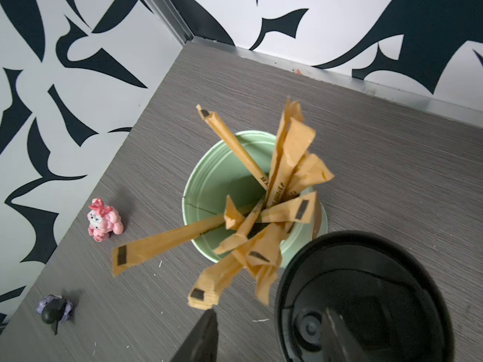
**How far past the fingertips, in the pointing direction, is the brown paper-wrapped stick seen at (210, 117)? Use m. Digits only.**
0.126

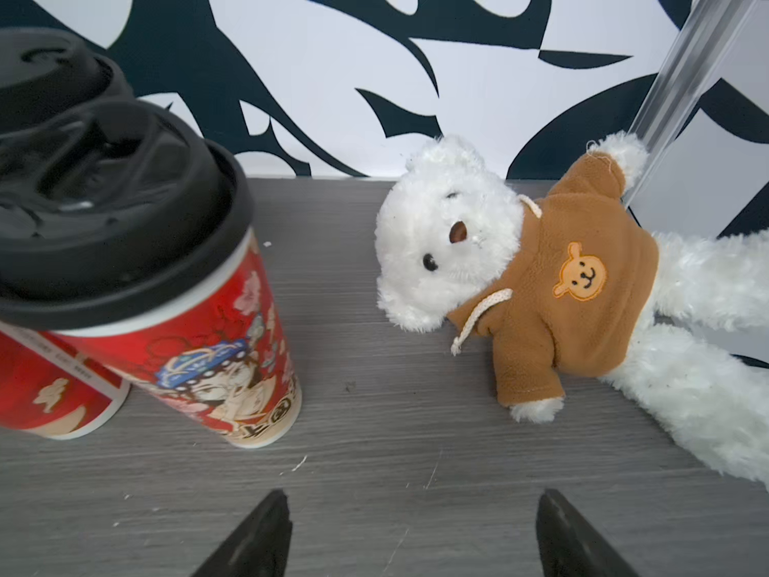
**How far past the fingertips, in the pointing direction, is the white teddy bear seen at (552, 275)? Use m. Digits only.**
0.163

